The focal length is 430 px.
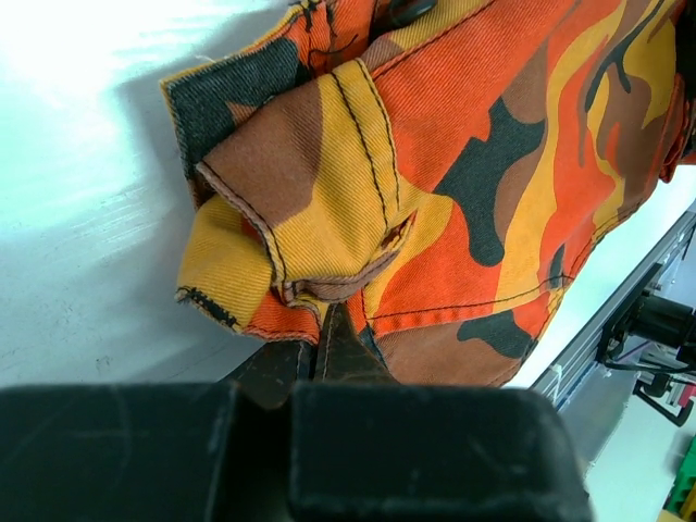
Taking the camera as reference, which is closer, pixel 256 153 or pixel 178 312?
pixel 256 153

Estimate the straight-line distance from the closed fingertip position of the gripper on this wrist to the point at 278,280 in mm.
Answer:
54

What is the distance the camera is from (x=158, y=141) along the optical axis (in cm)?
10.2

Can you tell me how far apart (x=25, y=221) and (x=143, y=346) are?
0.044 metres

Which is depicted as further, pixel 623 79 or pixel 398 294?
pixel 623 79

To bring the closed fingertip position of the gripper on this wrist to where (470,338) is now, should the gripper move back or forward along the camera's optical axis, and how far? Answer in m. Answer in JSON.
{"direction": "forward", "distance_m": 0.060}

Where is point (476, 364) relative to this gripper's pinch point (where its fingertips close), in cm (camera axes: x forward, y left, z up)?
(7.0, -7.6, -3.5)

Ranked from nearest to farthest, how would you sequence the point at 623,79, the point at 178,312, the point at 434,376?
1. the point at 178,312
2. the point at 434,376
3. the point at 623,79

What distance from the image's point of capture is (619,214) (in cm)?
30.9

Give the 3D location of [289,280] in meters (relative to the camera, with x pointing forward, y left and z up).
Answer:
(0.100, 0.012, -0.003)

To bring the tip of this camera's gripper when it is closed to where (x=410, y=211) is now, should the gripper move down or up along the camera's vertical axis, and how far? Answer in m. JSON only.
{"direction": "up", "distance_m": 0.033}

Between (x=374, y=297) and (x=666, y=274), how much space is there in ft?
2.577

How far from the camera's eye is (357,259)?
111 mm

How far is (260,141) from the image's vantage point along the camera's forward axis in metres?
0.095

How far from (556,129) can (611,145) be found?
0.090 metres

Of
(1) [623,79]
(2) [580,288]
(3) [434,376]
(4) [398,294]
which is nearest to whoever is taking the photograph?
(4) [398,294]

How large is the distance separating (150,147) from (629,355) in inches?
27.17

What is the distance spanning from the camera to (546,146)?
19.6 cm

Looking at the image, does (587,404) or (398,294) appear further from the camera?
(587,404)

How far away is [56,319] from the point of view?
0.328ft

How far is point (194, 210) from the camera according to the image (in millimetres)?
114

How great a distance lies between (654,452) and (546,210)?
2801 millimetres

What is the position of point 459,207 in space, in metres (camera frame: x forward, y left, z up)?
(0.164, -0.046, 0.022)

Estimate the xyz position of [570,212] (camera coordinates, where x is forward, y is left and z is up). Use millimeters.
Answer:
(237, -129, 29)

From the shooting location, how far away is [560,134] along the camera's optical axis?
205 mm

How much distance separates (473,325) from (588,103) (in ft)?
0.428

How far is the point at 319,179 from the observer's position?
0.333 feet
